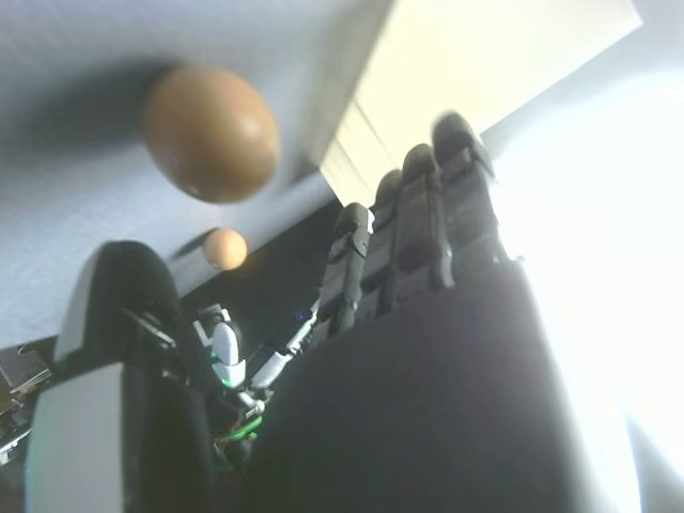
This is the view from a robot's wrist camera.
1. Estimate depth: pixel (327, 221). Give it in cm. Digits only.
95.5
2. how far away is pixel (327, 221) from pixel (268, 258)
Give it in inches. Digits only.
7.2
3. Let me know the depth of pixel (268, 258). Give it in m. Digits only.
0.915
